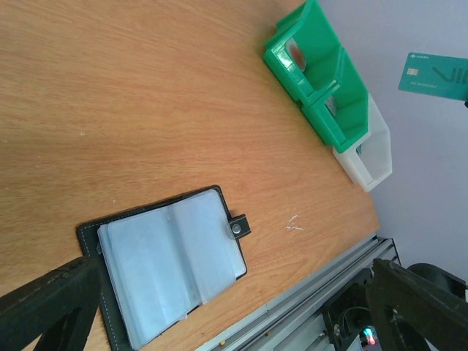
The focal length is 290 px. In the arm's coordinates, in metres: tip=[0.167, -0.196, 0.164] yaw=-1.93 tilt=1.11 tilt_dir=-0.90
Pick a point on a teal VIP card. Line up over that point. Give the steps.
Teal VIP card: at (429, 74)
Going straight down, the gripper lands at: (67, 285)
Offset right in the image ≈ 0.265 m
Offset up in the image ≈ 0.233 m
Image right, in the arm's axes = (cos(yaw), sin(yaw)) = (cos(-1.93), sin(-1.93)) = (-0.352, -0.936)
Image up, in the arm's axes = (-sin(yaw), cos(yaw)) = (0.936, -0.352)
Move = offset right × image right + offset up × image up = 0.265 × (-0.352, -0.936) + 0.233 × (0.936, -0.352) = (0.125, -0.330) m
New position = tip + move = (0.167, -0.196) + (0.125, -0.330) = (0.292, -0.526) m
Distance to move = √(0.125² + (-0.330)²) = 0.353 m
Lined up already (within 0.02 m)? 0.353 ≥ 0.02, so no
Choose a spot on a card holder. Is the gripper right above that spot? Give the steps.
Card holder: at (191, 223)
Going straight down, the gripper lands at: (67, 285)
Offset right in the image ≈ 0.092 m
Offset up in the image ≈ 0.059 m
Image right, in the arm's axes = (cos(yaw), sin(yaw)) = (cos(-1.93), sin(-1.93)) = (-0.352, -0.936)
Image up, in the arm's axes = (-sin(yaw), cos(yaw)) = (0.936, -0.352)
Move = offset right × image right + offset up × image up = 0.092 × (-0.352, -0.936) + 0.059 × (0.936, -0.352) = (0.023, -0.107) m
New position = tip + move = (0.167, -0.196) + (0.023, -0.107) = (0.190, -0.303) m
Distance to move = √(0.023² + (-0.107)²) = 0.109 m
Lined up (within 0.02 m)? 0.109 ≥ 0.02, so no
